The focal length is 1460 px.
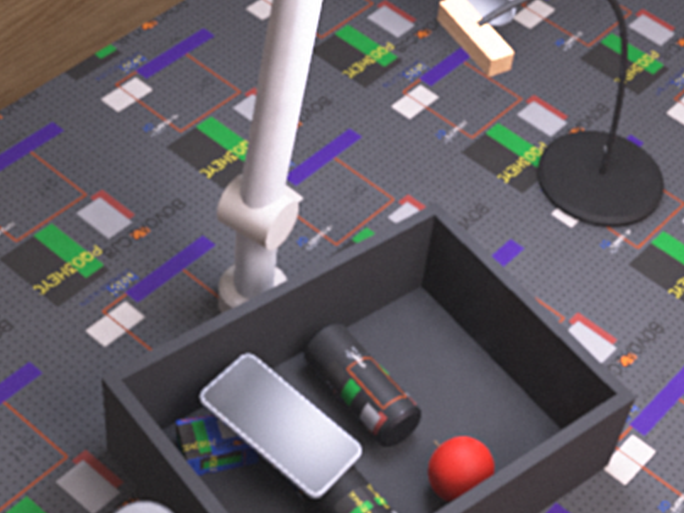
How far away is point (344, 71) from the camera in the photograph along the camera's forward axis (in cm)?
181.6

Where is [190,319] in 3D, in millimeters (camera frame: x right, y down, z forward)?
(-159, 66, 1545)

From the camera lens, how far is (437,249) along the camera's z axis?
60.35 inches

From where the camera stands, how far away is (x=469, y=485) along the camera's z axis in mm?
1375

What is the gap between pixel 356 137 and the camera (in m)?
1.74

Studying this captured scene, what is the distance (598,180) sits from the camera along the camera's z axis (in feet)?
5.59

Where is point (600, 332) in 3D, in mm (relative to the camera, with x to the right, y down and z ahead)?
(280, 83, 1577)

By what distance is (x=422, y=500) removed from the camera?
4.651 feet

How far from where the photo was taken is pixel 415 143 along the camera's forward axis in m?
1.75

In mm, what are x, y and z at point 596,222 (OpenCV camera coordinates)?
(292, -39, 1668)

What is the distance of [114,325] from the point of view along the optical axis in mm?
1531

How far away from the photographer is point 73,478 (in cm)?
140.8
